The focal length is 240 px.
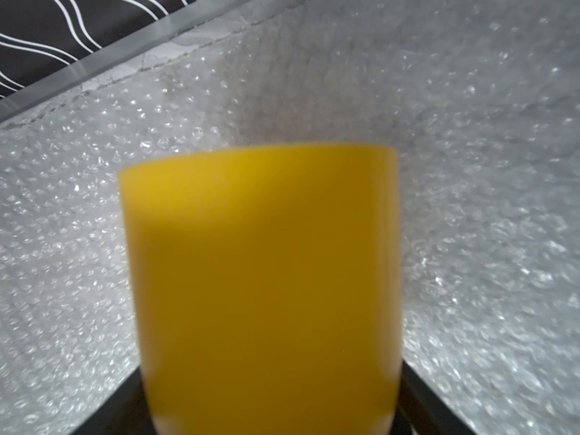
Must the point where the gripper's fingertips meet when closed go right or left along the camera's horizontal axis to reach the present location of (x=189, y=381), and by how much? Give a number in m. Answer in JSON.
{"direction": "left", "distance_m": 0.019}

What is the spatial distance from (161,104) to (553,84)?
18.1cm

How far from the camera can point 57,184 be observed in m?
0.150

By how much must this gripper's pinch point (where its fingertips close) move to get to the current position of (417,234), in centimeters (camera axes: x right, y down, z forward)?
(6.0, -4.2, 1.5)

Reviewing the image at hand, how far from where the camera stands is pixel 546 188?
10.2 cm

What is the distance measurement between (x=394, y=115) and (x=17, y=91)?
0.238 metres

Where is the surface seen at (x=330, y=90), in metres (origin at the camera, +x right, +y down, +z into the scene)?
(0.019, -0.056, 0.117)

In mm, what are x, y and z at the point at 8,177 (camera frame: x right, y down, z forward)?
(-194, -26, 159)

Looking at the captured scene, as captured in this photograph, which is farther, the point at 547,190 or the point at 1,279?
the point at 1,279

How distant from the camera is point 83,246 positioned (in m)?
0.147

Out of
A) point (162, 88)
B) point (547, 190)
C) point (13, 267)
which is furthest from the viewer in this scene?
point (13, 267)

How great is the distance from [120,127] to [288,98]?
0.103 metres

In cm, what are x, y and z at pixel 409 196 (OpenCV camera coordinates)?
(5.3, -0.9, 11.1)

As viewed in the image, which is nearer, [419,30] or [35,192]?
[419,30]

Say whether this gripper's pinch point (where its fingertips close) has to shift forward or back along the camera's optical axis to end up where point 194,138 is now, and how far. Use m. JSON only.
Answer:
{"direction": "forward", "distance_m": 0.035}

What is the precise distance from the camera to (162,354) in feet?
0.191

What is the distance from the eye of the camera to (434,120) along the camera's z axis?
10.8 centimetres

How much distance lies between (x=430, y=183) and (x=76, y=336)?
0.715 ft

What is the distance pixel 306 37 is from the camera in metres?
0.118

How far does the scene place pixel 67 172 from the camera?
0.148 m

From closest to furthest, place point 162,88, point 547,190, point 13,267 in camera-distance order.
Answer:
1. point 547,190
2. point 162,88
3. point 13,267

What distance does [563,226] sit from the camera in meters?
0.101

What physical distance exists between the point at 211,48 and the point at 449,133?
0.124m

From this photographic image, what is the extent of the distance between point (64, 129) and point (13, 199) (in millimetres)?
60

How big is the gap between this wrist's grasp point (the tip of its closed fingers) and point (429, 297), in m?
0.069

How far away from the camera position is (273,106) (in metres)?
0.122

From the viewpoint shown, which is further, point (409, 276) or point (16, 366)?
point (16, 366)
